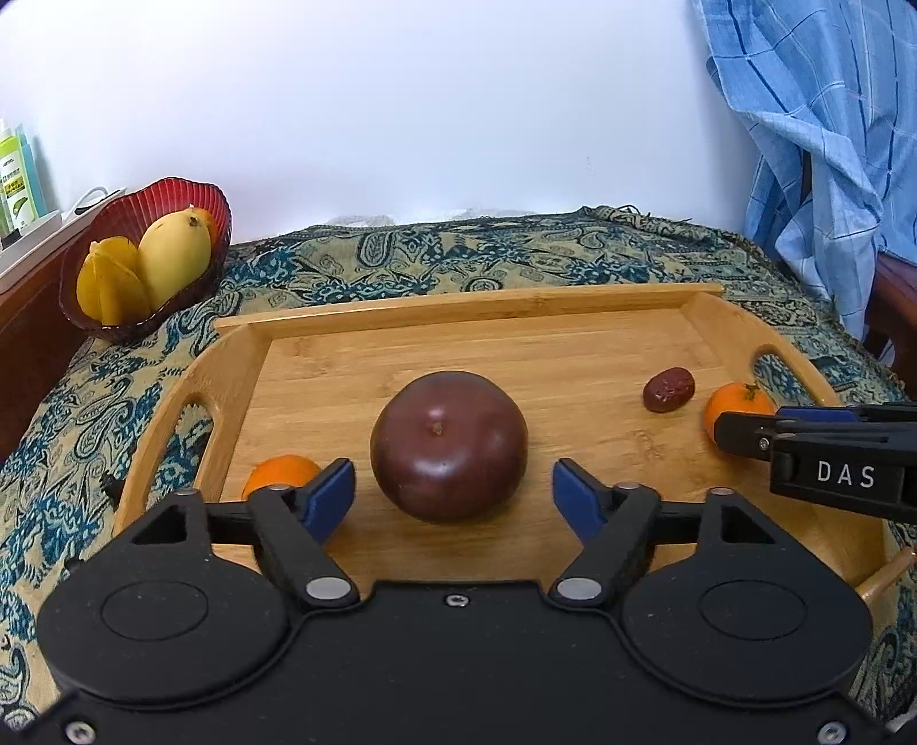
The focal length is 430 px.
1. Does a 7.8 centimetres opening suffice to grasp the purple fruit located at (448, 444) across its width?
yes
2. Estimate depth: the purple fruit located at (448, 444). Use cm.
15
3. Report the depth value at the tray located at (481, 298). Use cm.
28
